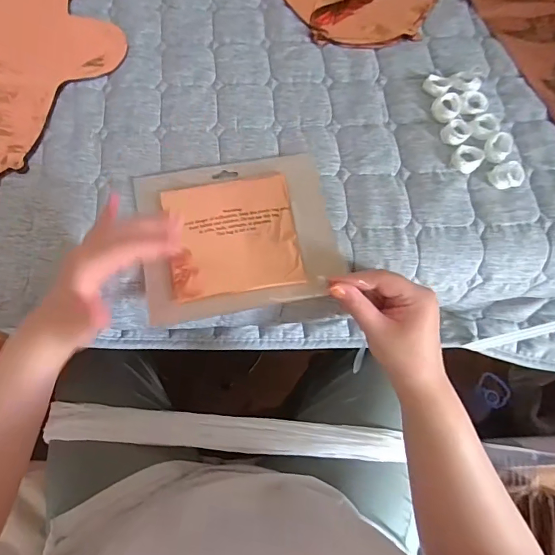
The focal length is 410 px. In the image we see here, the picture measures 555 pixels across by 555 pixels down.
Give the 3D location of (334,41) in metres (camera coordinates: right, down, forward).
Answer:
(0.061, -0.285, 0.522)

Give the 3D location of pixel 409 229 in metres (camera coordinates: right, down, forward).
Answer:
(0.127, -0.048, 0.448)

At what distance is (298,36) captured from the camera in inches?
20.61

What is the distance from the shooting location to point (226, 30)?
518 mm

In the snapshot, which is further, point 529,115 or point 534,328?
point 534,328

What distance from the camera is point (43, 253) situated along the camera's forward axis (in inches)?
15.15

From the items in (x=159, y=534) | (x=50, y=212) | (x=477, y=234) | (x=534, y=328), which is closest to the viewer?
(x=159, y=534)

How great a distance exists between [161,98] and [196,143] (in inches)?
3.03

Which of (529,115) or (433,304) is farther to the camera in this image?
(529,115)

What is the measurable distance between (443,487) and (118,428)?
1.283ft

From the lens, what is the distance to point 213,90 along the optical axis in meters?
0.481

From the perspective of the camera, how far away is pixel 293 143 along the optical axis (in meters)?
0.471

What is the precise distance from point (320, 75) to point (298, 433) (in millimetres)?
447

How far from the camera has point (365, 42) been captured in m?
0.526

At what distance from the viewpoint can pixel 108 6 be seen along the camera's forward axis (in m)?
0.510

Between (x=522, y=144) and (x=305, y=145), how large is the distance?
0.770 feet

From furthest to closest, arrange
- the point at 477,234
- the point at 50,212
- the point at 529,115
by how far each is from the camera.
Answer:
the point at 529,115
the point at 477,234
the point at 50,212

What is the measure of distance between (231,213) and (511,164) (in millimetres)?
289

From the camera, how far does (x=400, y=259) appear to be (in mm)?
437

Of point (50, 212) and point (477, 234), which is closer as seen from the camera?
point (50, 212)

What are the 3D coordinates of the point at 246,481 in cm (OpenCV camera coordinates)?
(-4.1, 24.1, 48.4)

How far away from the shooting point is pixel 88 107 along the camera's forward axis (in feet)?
1.480

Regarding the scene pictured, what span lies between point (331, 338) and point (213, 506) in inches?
10.69
